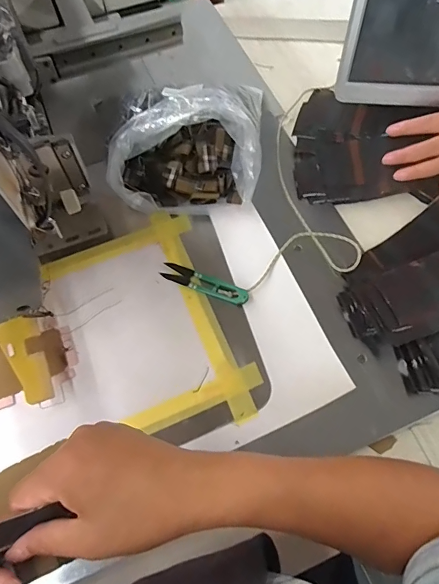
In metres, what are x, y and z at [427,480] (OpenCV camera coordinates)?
(0.149, 0.135, 0.294)

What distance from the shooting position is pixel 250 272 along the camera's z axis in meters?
0.478

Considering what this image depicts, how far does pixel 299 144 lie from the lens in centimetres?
55.5

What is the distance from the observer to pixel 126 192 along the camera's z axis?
1.576ft

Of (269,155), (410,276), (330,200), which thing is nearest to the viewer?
(410,276)

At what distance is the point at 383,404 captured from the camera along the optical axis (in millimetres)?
415

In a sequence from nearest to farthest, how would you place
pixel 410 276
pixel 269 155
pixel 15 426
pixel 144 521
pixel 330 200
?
pixel 144 521, pixel 15 426, pixel 410 276, pixel 330 200, pixel 269 155

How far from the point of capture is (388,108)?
1.692 ft

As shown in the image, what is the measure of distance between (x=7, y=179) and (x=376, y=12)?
408mm

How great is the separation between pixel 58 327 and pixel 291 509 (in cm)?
30.8

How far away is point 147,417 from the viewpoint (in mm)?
405

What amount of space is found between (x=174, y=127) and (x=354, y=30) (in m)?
0.224

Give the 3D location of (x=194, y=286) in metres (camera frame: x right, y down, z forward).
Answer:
(-0.029, -0.007, 0.468)

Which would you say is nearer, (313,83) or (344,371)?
(344,371)

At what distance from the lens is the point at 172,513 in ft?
0.799

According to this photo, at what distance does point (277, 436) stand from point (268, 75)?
540 mm

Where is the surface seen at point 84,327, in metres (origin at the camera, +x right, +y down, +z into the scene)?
(-0.150, 0.039, 0.455)

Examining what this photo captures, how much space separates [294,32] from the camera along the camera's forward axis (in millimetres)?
703

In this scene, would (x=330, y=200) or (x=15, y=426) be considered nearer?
(x=15, y=426)

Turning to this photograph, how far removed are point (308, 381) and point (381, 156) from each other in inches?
11.58

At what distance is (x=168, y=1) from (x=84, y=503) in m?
0.791

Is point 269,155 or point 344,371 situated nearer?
point 344,371

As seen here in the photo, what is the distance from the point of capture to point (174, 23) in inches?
22.83
